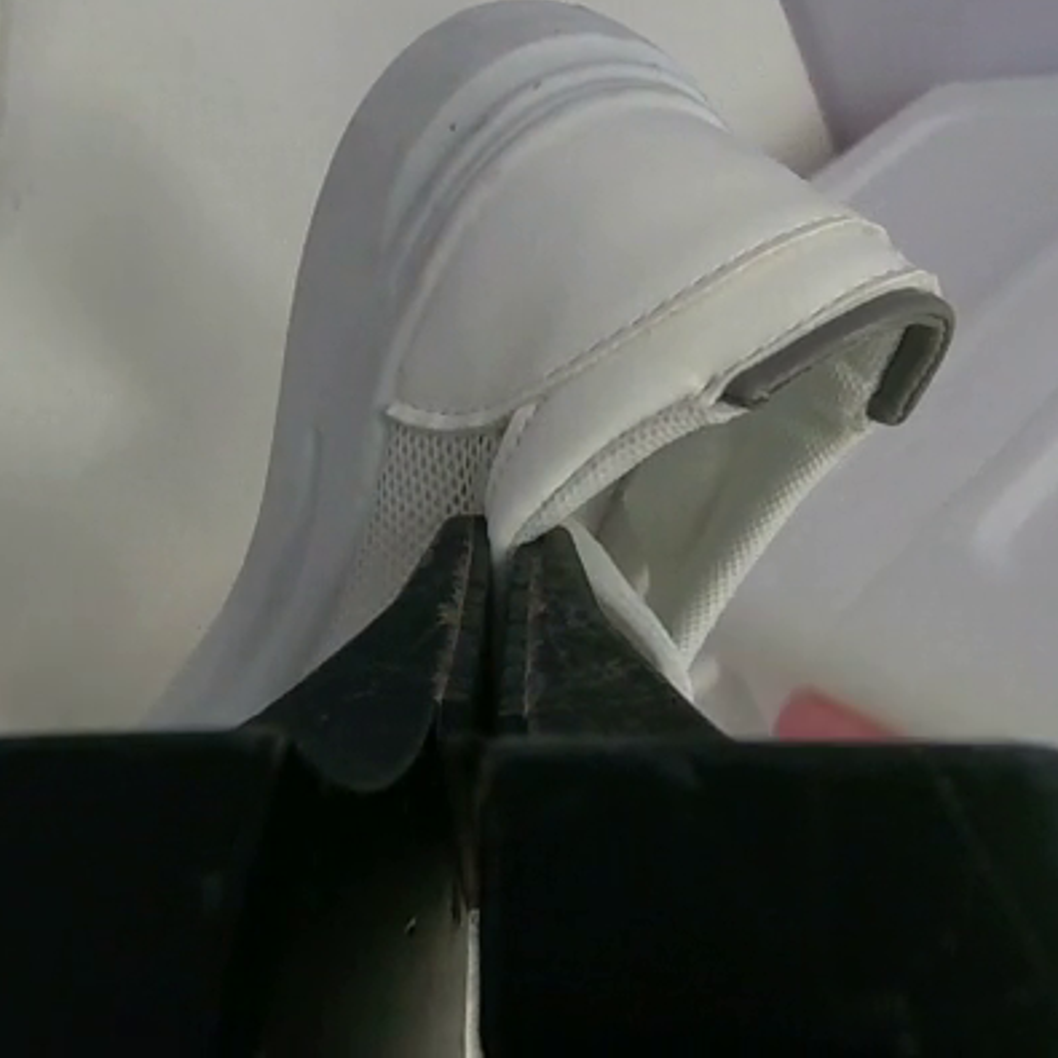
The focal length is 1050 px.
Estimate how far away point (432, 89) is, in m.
0.176
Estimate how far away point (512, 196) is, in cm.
16.1
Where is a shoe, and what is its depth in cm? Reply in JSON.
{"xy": [582, 314], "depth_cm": 14.5}
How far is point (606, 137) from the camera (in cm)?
16.3
